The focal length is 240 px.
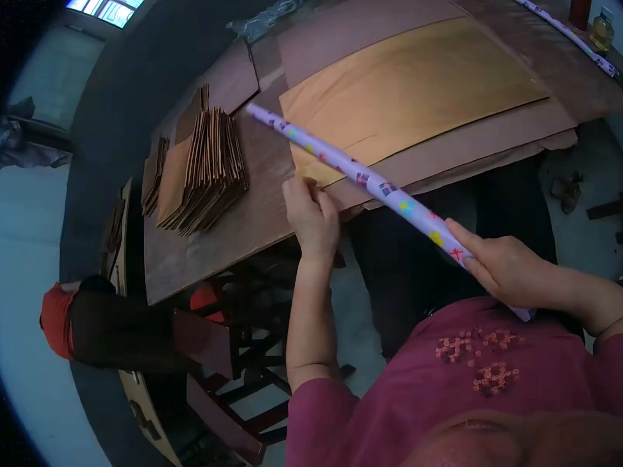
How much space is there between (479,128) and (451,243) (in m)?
0.201

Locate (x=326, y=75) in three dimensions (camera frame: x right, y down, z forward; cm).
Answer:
(2.1, -35.0, 44.5)

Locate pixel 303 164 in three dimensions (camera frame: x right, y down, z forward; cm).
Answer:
(-1.6, -12.5, 42.2)

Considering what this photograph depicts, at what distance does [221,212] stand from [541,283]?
59.7 cm

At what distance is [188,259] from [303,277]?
1.344ft

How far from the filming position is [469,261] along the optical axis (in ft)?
0.795

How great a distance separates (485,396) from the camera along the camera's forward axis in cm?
15.1

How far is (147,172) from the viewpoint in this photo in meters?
0.832

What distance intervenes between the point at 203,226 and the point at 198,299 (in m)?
0.465

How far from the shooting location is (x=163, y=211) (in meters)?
0.487

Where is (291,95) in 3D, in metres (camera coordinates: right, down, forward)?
(-0.057, -0.322, 0.493)

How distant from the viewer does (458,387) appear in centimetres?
18.3

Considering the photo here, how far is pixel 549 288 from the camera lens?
0.492 ft

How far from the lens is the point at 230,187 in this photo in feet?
1.586

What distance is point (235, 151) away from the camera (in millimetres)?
528

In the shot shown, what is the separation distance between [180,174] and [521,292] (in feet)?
2.180

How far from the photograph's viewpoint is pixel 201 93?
729 millimetres
